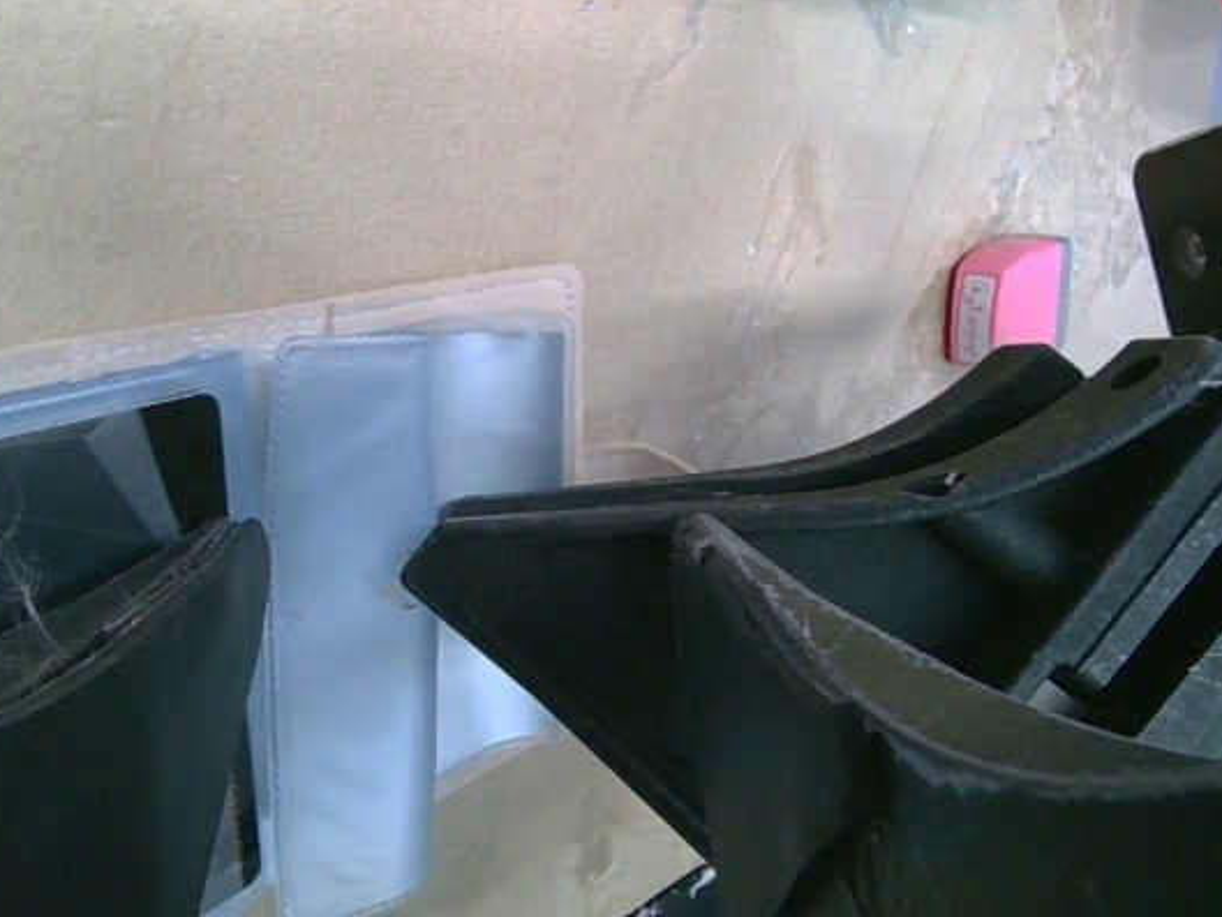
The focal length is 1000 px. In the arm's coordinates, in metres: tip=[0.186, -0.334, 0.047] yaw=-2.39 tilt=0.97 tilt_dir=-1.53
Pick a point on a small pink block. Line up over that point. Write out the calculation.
Small pink block: pixel (1015, 271)
Going straight down, the gripper lands at: (354, 500)
Error right in the picture ≈ 0.248 m
Error up in the picture ≈ 0.031 m
Picture right, in the arm's axes = (cos(yaw), sin(yaw)) = (cos(-2.39), sin(-2.39)) = (-0.731, -0.683)
Picture up, in the arm's axes = (-sin(yaw), cos(yaw)) = (0.683, -0.731)
Move = error right × picture right + error up × picture up = 0.248 × (-0.731, -0.683) + 0.031 × (0.683, -0.731) = (-0.160, -0.192) m
New position = tip + move = (0.186, -0.334) + (-0.160, -0.192) = (0.026, -0.526) m
Distance to move = √((-0.160)² + (-0.192)²) = 0.250 m
Lined up before the move (within 0.02 m)? 0.250 ≥ 0.02, so no
